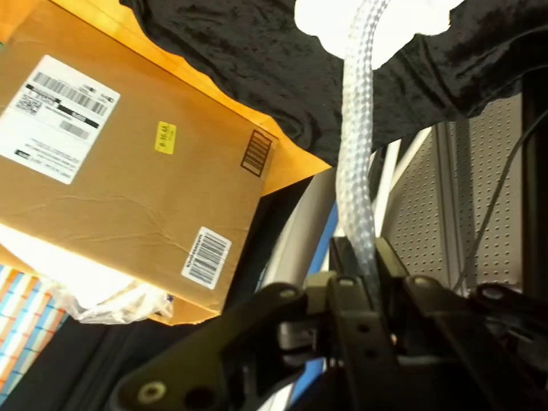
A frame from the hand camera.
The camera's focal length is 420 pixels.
Question: How far is pixel x=264, y=380 from me, looking through this camera? Use inches. No need to be exact. Reply in plain English.
Answer: The distance from the camera to pixel x=264, y=380 is 5 inches.

Question: Give the depth of pixel x=134, y=144 relative to the camera. Use inches. No need to be exact. Reply in plain English.
Answer: Judging by eye, pixel x=134, y=144 is 23 inches from the camera.

Question: Compare the depth of pixel x=239, y=57 and pixel x=503, y=208; which is closer to the camera? Reply in plain English.
Answer: When pixel x=239, y=57 and pixel x=503, y=208 are compared by distance to the camera, the closer is pixel x=239, y=57.

